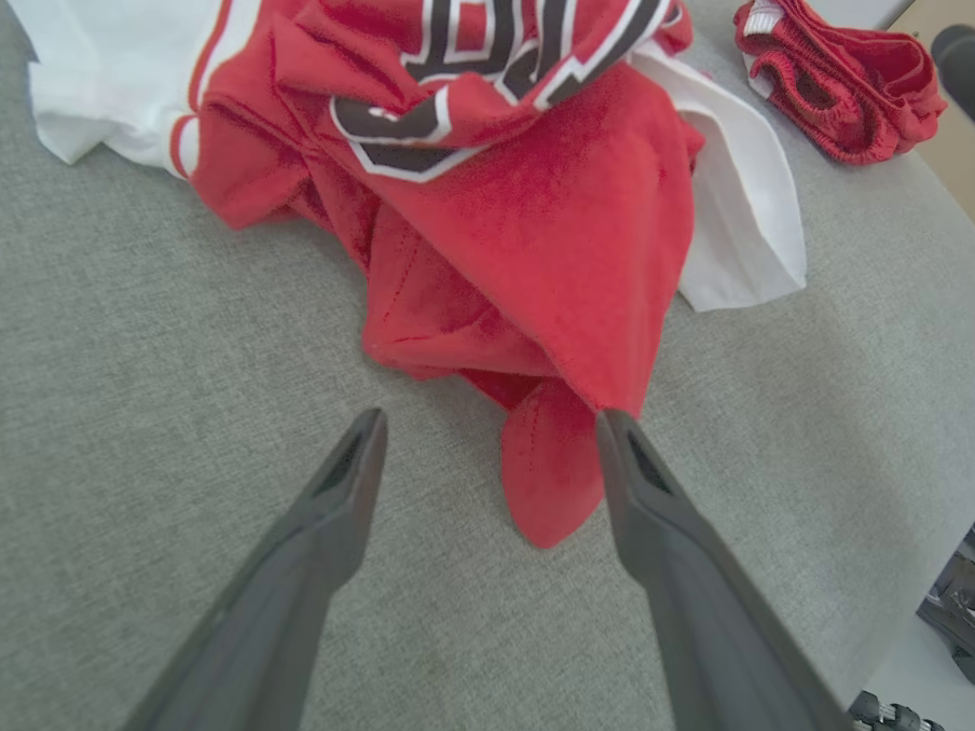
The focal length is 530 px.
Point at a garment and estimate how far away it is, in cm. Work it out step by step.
Location: (849, 79)
Edges: (741, 50), (937, 120)
Apparent size = sqrt((937 - 741)^2 + (120 - 50)^2) = 208 px
Actual size: about 13.2 cm
Distance from the camera = focal length * actual size / apparent size = 530 * 13.2 / 208 = 33.6 cm
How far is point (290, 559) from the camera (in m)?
0.07
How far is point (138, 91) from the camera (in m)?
0.15
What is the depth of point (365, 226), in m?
0.16
